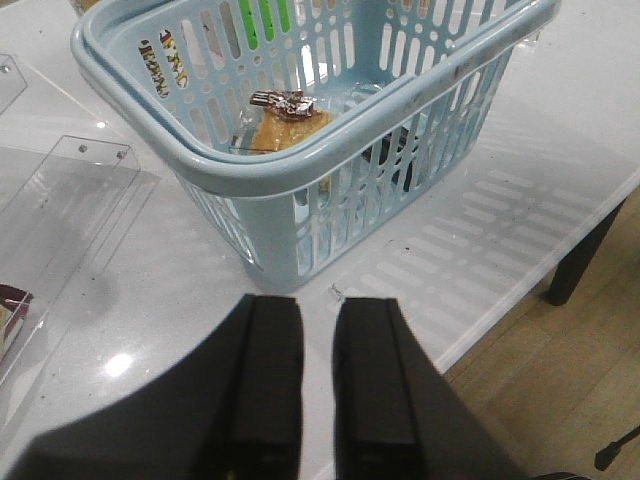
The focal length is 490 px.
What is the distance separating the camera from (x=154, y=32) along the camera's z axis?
38.2cm

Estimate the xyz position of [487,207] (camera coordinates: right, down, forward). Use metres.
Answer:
(0.155, -0.010, 0.459)

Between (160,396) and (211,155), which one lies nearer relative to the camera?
(160,396)

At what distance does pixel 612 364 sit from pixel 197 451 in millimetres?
1263

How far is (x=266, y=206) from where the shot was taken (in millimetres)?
300

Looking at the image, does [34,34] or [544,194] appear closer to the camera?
[544,194]

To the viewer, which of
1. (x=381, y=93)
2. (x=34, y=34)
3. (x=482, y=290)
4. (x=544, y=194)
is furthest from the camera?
(x=34, y=34)

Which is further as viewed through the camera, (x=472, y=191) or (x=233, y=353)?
(x=472, y=191)

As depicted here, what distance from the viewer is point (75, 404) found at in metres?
0.37

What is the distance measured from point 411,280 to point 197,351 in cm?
34.2

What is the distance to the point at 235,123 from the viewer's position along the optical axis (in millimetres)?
488

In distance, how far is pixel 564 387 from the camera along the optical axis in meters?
1.07

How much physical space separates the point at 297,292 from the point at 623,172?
33.3 cm

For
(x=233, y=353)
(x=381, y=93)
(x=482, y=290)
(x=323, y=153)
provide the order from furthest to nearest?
1. (x=482, y=290)
2. (x=381, y=93)
3. (x=323, y=153)
4. (x=233, y=353)

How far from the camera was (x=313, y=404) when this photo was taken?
36.1cm

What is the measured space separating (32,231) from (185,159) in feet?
0.98

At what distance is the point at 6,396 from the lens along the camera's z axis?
375 millimetres

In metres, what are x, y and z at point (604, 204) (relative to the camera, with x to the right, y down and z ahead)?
(0.260, -0.012, 0.453)

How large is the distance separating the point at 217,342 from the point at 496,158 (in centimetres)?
45.5

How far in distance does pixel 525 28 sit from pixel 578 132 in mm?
228

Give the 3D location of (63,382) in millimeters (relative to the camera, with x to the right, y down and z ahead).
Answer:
(-198, 127, 380)

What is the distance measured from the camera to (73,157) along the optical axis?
531 mm

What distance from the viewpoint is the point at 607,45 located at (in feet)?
1.94
